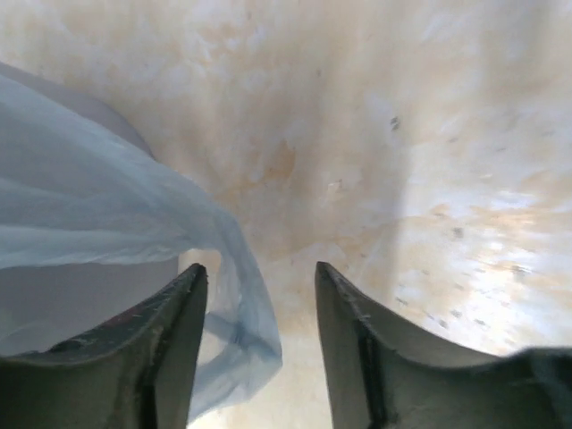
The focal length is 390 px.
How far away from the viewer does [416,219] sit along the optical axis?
179mm

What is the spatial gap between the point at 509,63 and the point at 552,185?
5.4 cm

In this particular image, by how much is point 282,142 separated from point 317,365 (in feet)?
0.38

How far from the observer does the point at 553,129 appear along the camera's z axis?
161 millimetres

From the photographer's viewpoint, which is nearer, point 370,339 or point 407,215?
point 370,339

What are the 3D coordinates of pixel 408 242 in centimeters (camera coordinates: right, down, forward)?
(5.7, 1.3, 18.1)

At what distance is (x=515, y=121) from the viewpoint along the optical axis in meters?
0.17

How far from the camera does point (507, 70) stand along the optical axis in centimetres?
16.4

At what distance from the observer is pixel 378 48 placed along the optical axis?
17.9cm

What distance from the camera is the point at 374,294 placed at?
18.7cm

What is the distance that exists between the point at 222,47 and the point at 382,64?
0.08 m

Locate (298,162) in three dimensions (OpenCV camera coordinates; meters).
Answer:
(0.006, -0.026, 0.194)

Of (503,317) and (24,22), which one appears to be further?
(24,22)

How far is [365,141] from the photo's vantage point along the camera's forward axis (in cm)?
18.4

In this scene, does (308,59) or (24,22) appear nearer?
(308,59)

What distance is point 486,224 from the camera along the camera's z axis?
0.560ft

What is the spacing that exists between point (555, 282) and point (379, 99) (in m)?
0.11
